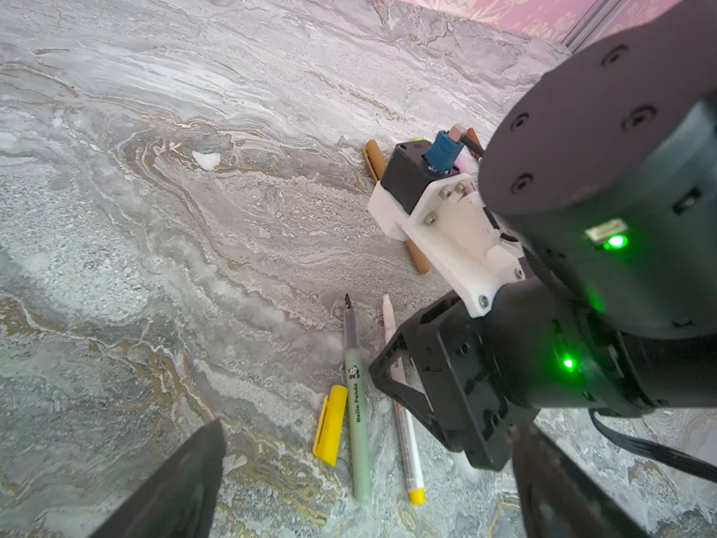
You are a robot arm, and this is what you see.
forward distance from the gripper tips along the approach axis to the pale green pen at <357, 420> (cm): 9
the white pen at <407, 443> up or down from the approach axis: down
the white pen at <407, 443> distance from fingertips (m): 0.17
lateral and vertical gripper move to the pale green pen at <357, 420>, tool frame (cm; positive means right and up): -1, -11
